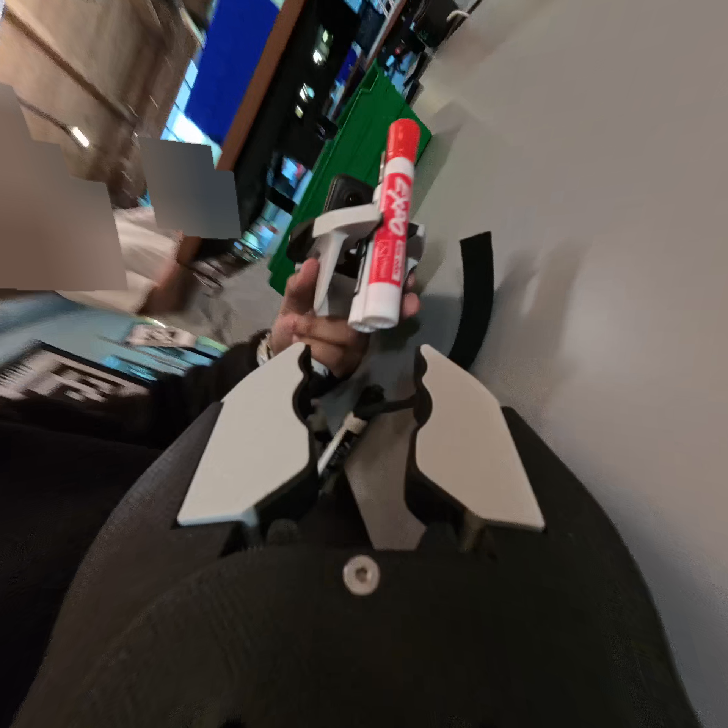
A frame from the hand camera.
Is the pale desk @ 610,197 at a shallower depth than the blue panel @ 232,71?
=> Yes.
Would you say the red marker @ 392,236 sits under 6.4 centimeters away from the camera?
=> No.
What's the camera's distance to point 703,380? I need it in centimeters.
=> Point 703,380 has a depth from the camera of 9.6 centimeters.
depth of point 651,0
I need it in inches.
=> Point 651,0 has a depth from the camera of 6.8 inches.
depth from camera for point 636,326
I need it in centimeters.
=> From the viewpoint of this photo, point 636,326 is 11.7 centimeters away.
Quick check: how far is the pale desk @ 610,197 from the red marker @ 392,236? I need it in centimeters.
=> In the real scene, the pale desk @ 610,197 and the red marker @ 392,236 are separated by 10.6 centimeters, point to point.
